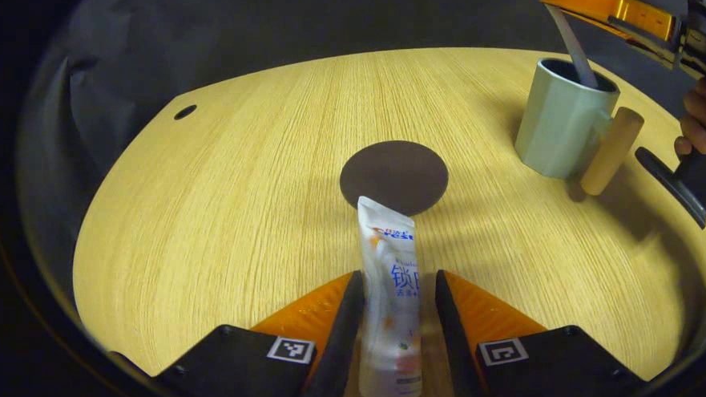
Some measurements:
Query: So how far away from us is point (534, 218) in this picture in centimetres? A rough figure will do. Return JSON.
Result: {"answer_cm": 17}
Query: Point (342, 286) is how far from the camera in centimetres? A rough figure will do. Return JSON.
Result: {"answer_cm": 13}
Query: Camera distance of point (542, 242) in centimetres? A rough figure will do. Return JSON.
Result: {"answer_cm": 16}
